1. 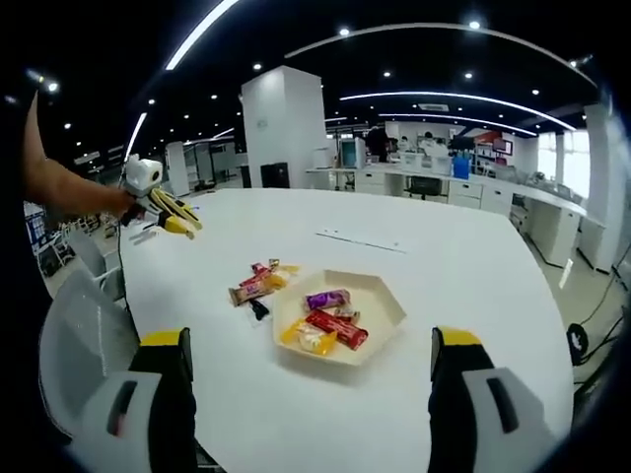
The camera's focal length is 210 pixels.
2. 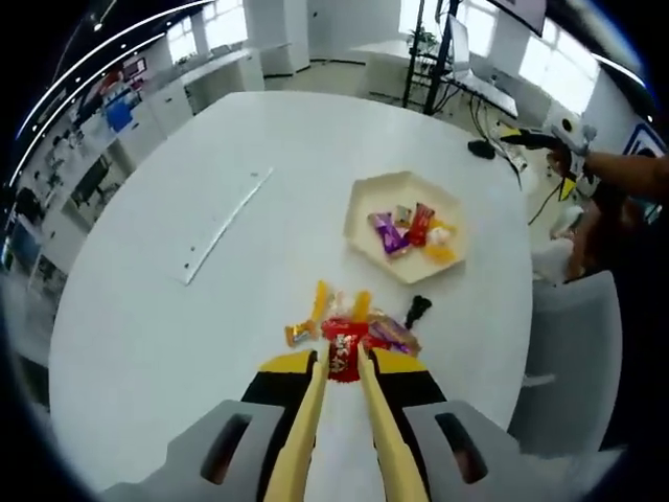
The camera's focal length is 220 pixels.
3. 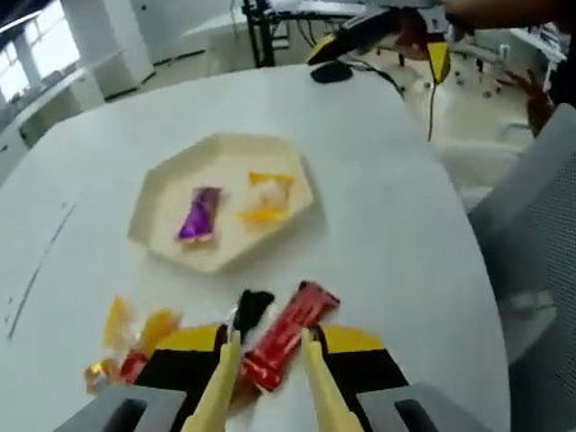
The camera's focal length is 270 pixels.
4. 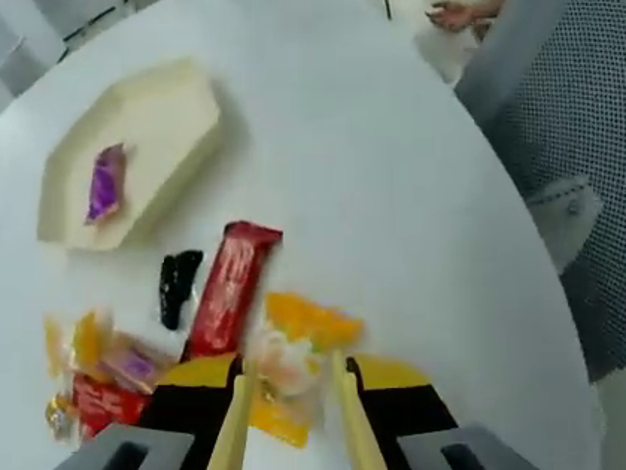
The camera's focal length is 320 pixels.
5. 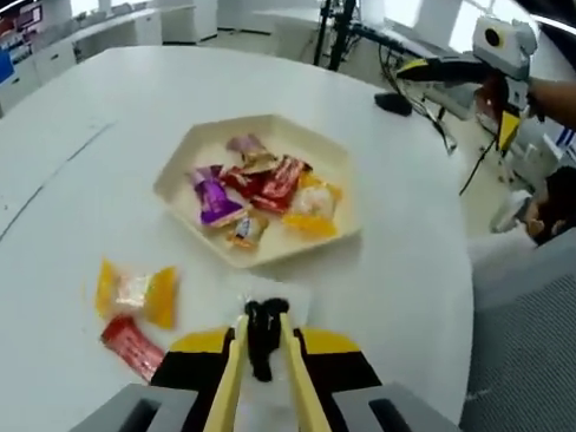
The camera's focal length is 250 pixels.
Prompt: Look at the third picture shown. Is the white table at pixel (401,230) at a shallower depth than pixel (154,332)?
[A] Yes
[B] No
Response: [B]

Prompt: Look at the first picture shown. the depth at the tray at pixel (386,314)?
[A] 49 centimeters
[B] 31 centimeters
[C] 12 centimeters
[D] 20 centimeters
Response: [B]

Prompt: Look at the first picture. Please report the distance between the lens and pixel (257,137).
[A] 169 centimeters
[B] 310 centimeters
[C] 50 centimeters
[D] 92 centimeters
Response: [B]

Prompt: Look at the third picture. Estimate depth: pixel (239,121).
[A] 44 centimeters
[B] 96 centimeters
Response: [A]

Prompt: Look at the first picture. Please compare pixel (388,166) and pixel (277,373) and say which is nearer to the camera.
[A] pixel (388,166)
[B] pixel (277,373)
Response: [B]

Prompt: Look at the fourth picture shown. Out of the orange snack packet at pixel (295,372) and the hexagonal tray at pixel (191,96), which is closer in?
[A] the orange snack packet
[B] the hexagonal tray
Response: [A]

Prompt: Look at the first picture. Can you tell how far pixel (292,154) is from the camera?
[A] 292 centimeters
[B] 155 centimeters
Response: [A]

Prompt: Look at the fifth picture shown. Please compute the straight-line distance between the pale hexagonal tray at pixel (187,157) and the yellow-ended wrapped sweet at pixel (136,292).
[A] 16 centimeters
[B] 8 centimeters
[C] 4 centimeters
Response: [A]

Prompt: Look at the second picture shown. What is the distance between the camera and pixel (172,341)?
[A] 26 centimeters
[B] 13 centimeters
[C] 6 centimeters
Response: [A]

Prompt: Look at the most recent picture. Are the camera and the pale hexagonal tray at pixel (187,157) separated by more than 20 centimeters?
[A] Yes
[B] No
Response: [A]

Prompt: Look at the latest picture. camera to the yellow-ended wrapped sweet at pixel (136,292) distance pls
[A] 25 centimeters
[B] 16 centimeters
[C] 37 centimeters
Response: [B]

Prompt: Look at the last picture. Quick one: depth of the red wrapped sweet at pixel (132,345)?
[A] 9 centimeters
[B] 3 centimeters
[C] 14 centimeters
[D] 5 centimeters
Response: [C]

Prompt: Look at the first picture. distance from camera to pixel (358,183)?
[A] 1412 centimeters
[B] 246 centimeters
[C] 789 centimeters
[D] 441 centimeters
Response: [B]

